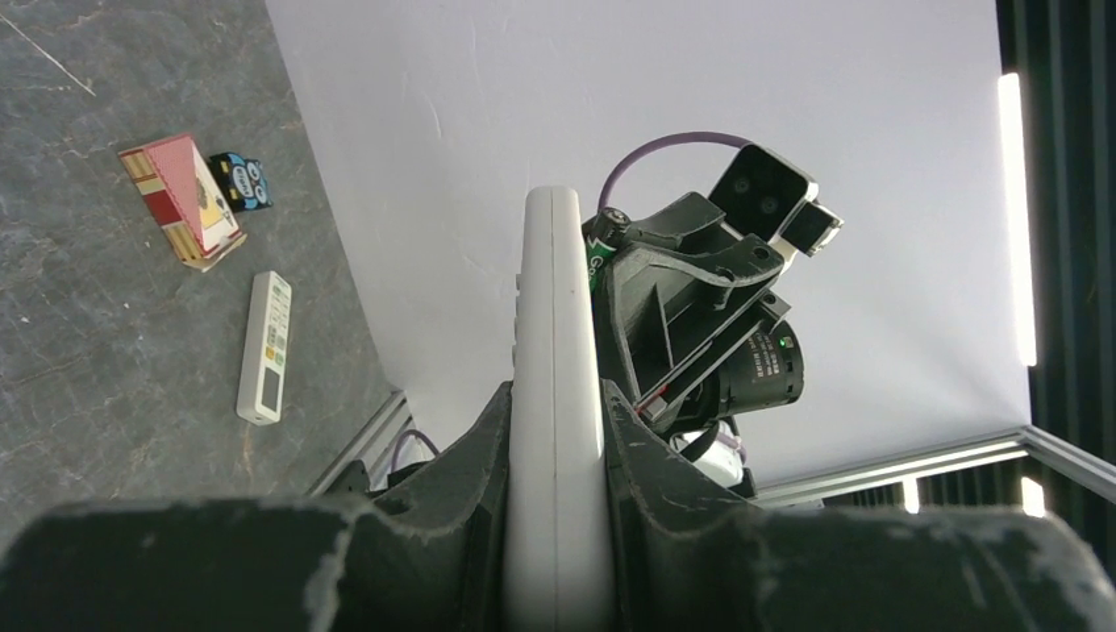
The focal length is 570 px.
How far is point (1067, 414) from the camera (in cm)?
222.9
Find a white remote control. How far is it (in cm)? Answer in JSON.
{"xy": [269, 312], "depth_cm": 53.1}
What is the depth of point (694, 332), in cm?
24.6
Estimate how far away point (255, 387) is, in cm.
48.8
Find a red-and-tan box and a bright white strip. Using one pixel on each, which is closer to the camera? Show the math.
Red-and-tan box: at (165, 165), depth ≈ 43.4 cm
Bright white strip: at (1032, 490), depth ≈ 258.4 cm
Depths: 43.4 < 258.4
Closer: red-and-tan box
